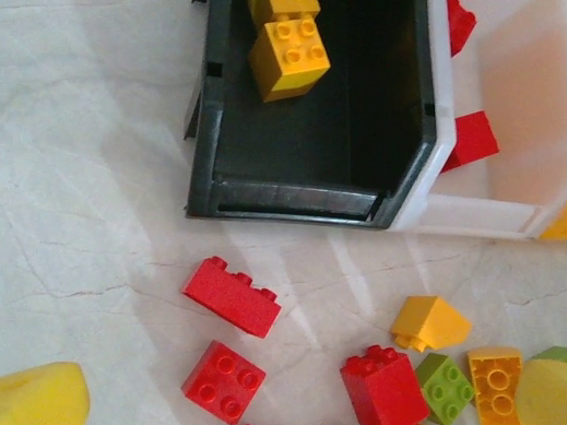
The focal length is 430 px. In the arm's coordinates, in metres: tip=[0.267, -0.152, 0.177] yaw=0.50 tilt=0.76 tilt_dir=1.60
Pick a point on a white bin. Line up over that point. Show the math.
White bin: at (518, 70)
Going straight down, the gripper lands at: (186, 342)
Offset right in the picture ≈ 0.222 m
Offset up in the picture ≈ 0.187 m
Picture right, in the arm's axes = (cos(yaw), sin(yaw)) = (cos(0.50), sin(0.50)) = (0.878, 0.479)
Picture up, in the arm's axes = (-sin(yaw), cos(yaw)) = (-0.479, 0.878)
Move = offset right × picture right + offset up × picture up = 0.222 × (0.878, 0.479) + 0.187 × (-0.479, 0.878) = (0.105, 0.271) m
New position = tip + move = (0.267, -0.152) + (0.105, 0.271) = (0.372, 0.119) m
Distance to move = √(0.105² + 0.271²) = 0.291 m
Lined up before moving (within 0.02 m)? 0.291 ≥ 0.02, so no
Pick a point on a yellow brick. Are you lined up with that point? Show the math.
Yellow brick: at (428, 321)
Going straight down, the gripper lands at: (186, 342)
Offset right in the picture ≈ 0.138 m
Offset up in the picture ≈ 0.009 m
Picture right, in the arm's axes = (cos(yaw), sin(yaw)) = (cos(0.50), sin(0.50)) = (0.878, 0.479)
Picture up, in the arm's axes = (-sin(yaw), cos(yaw)) = (-0.479, 0.878)
Move = offset right × picture right + offset up × picture up = 0.138 × (0.878, 0.479) + 0.009 × (-0.479, 0.878) = (0.117, 0.074) m
New position = tip + move = (0.267, -0.152) + (0.117, 0.074) = (0.384, -0.078) m
Distance to move = √(0.117² + 0.074²) = 0.138 m
Lined up (within 0.02 m)? 0.138 ≥ 0.02, so no
